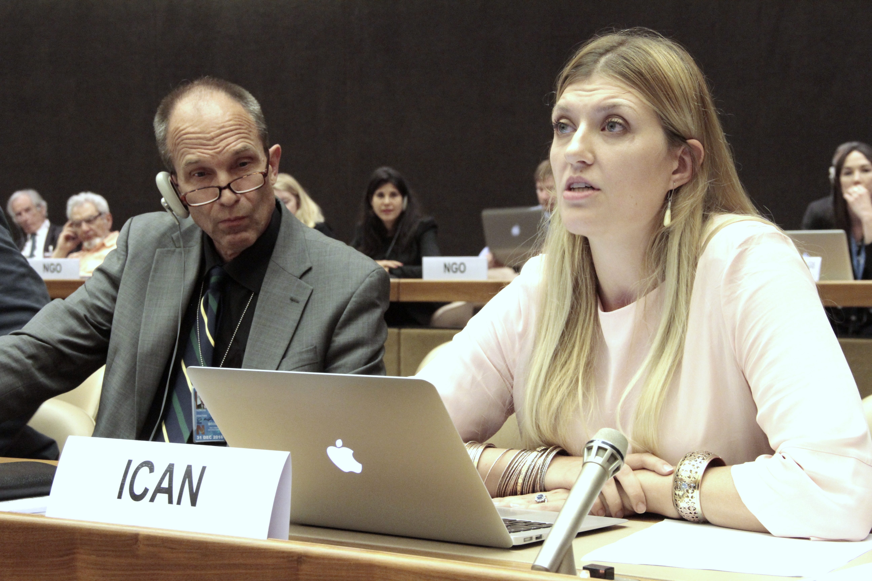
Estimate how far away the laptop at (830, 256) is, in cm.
387.9
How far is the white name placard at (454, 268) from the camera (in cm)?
447.3
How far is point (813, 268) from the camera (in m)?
3.77
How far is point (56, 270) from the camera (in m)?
4.64
